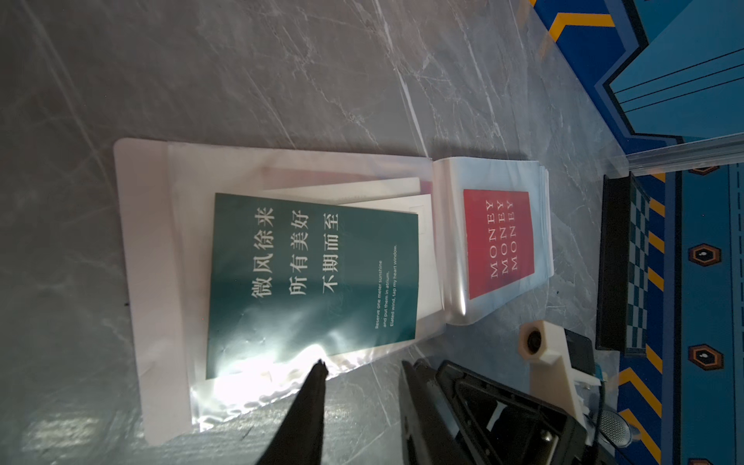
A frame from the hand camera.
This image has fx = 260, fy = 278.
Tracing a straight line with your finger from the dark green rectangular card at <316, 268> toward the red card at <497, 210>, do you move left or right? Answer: Right
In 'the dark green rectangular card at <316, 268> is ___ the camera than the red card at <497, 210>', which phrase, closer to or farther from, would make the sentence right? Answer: Closer to
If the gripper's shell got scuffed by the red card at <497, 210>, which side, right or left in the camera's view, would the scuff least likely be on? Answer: Left
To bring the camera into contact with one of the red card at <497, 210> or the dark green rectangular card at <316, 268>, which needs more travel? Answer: The red card
